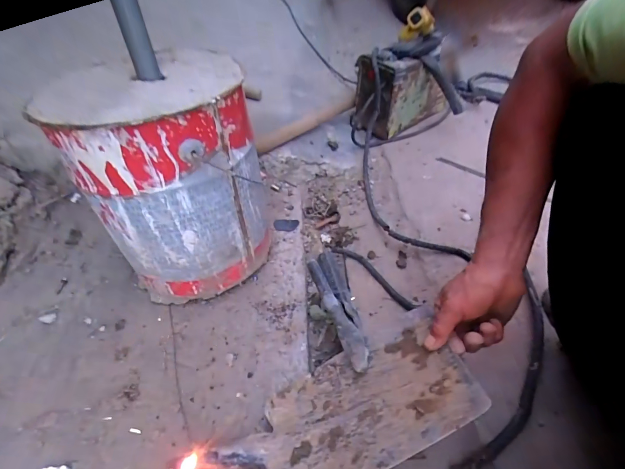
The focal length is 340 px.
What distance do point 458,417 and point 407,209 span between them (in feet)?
1.693

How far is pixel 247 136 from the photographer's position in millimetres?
526

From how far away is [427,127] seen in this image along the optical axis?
1011 millimetres

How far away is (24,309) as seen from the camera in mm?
639

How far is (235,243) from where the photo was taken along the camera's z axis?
578 millimetres

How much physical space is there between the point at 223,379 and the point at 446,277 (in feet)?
1.428

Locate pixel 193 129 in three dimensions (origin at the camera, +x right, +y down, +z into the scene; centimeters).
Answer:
(-14.8, -13.1, 42.7)

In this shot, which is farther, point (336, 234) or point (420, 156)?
point (420, 156)

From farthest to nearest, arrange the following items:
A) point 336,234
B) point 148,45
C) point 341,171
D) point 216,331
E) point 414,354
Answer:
point 341,171
point 336,234
point 216,331
point 148,45
point 414,354

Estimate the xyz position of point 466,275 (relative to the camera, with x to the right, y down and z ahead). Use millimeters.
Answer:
(181, 49, 404)

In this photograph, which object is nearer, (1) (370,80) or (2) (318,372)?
(2) (318,372)

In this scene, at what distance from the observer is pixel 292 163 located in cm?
85.7

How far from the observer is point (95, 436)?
1.628ft

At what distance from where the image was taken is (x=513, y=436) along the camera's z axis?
0.465 metres

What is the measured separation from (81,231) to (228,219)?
0.460 m

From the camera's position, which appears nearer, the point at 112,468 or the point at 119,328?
the point at 112,468

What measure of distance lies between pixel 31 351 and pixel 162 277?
0.847ft

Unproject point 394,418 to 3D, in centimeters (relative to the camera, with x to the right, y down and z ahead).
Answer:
(9.3, 20.8, 38.9)

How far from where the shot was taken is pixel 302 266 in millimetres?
688

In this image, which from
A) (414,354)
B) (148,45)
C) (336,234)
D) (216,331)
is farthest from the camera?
(336,234)

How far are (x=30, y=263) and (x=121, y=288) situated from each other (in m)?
0.222

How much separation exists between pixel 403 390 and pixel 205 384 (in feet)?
1.008

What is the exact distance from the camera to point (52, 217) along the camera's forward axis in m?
0.791
